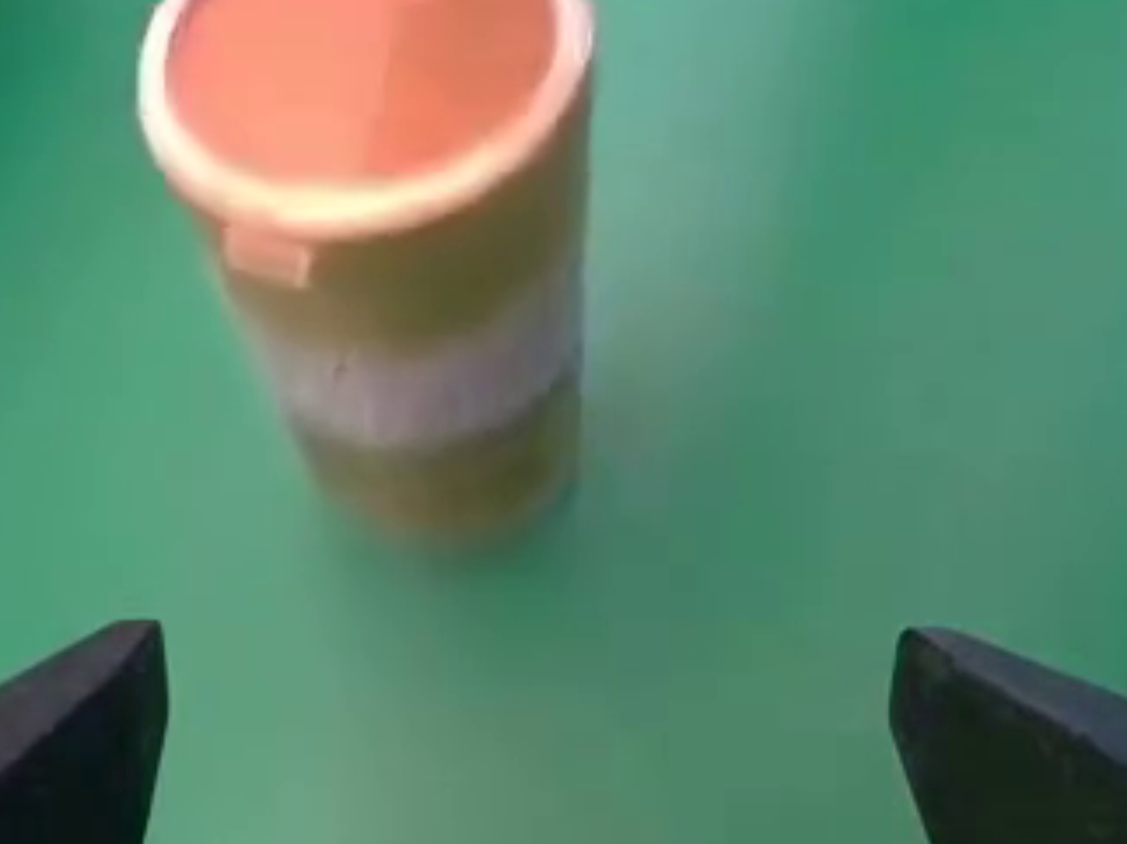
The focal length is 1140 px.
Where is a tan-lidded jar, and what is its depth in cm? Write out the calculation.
Pixel: (369, 33)
Edge pixels: (190, 208), (582, 208)
Size in the image = 582 - 190 = 392 px
Physical size ≈ 5.4 cm
Distance = focal length × physical size / size in the image = 1140 × 5.4 / 392 = 15.7 cm
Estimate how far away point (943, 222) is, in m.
0.250
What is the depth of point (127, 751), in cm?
9.4
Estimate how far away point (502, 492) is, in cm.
21.7
